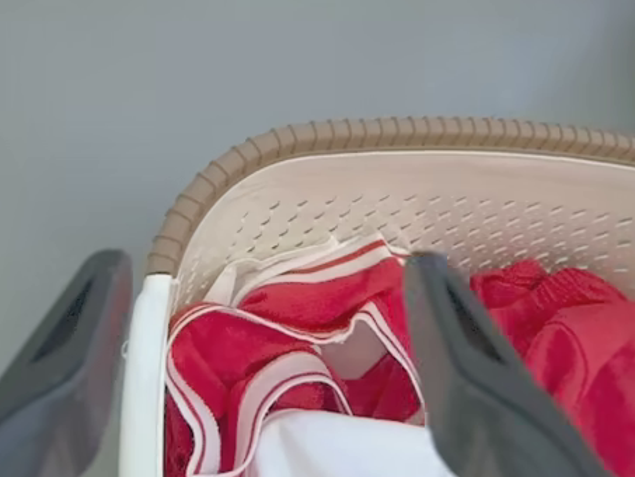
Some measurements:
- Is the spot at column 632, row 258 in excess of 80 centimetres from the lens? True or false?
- false
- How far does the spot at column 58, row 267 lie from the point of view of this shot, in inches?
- 12.0 inches
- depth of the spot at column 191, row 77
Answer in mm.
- 350 millimetres
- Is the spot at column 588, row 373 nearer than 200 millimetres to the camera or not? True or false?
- false
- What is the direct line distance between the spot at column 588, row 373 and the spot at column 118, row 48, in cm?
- 26.3 centimetres
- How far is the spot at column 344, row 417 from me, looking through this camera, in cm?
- 26.8 centimetres
